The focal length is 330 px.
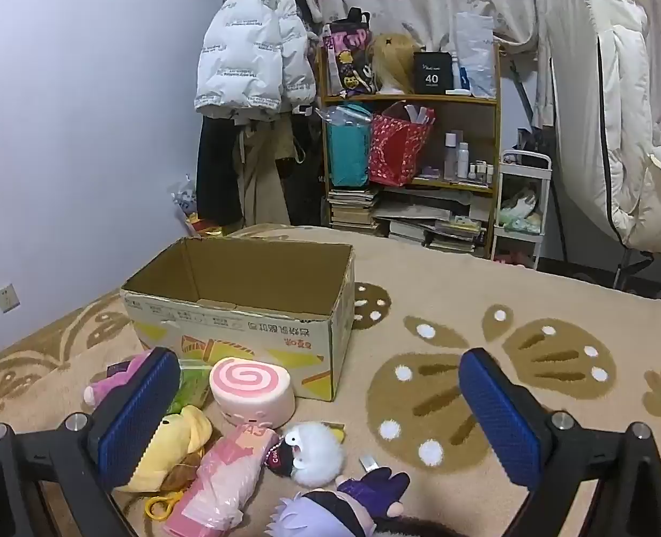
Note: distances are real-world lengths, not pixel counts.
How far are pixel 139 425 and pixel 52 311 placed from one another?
137.3 centimetres

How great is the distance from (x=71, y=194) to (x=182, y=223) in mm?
564

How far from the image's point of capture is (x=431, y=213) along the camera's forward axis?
4.140ft

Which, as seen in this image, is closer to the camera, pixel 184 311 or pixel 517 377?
pixel 184 311

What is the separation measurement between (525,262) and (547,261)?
16.7 centimetres

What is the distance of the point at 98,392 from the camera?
0.757 feet

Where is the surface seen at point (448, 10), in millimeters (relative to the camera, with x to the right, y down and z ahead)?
(487, -1020, 961)

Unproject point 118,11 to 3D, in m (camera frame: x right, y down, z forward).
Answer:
(-0.882, -1.066, 0.843)

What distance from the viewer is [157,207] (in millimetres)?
1304

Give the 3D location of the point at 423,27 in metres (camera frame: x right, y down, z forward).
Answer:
(0.390, -0.978, 1.051)

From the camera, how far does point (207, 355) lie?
33.1 centimetres

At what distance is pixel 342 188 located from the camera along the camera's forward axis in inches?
52.32

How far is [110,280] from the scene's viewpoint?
1.181m

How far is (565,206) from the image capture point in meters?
1.153

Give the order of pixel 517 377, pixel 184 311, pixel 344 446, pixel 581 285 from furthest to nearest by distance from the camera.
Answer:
1. pixel 581 285
2. pixel 517 377
3. pixel 184 311
4. pixel 344 446

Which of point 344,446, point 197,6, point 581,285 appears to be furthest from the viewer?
point 197,6

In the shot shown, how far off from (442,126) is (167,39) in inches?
50.45

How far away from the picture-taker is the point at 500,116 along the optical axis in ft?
3.078

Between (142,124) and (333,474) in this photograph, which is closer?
(333,474)

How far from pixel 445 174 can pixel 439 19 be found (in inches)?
25.53

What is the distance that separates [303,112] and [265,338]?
1.098 meters

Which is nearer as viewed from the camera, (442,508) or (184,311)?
(442,508)

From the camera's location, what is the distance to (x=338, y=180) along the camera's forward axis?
4.242 ft
